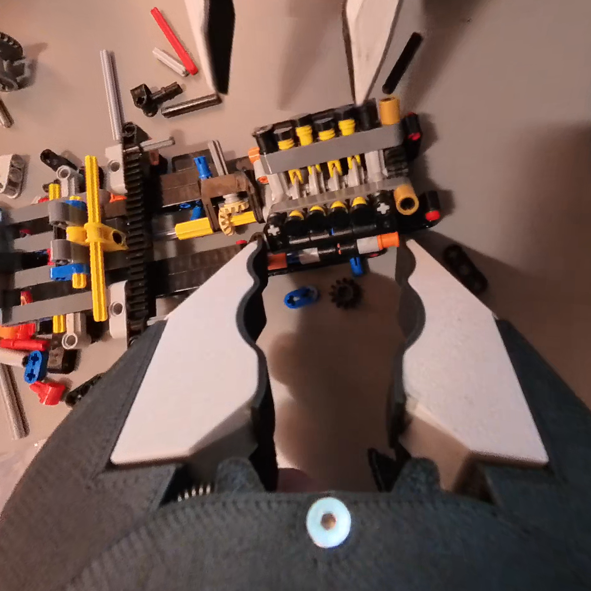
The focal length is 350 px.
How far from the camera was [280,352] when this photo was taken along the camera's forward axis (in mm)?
158

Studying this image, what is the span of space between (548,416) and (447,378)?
0.76 inches

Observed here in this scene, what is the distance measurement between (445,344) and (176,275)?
0.120 meters

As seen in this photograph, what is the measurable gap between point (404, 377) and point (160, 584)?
5.1 cm

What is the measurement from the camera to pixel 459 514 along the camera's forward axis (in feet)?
0.161

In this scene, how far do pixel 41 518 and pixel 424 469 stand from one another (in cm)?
6.0

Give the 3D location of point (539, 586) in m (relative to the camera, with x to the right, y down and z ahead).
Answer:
(0.030, 0.036, 0.042)

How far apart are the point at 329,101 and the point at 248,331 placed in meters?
0.125

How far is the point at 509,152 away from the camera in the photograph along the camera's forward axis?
0.140 m

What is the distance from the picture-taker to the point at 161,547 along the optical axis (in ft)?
0.166

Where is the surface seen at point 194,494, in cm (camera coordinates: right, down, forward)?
(-1.8, 3.7, 7.0)

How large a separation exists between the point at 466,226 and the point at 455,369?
0.090 meters

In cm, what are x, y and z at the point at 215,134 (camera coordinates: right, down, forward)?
(-3.8, -8.2, 17.8)

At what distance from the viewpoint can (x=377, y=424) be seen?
0.144 m

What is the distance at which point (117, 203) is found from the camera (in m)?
0.170

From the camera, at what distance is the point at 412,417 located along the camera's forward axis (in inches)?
2.65

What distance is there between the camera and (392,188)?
12.1cm

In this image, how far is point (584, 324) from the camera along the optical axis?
0.127m
